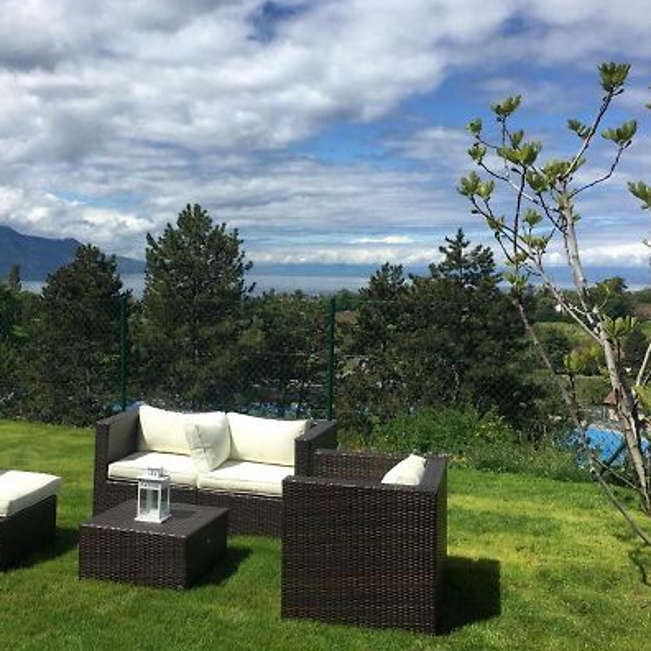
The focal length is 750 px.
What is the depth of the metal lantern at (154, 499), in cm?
432.0
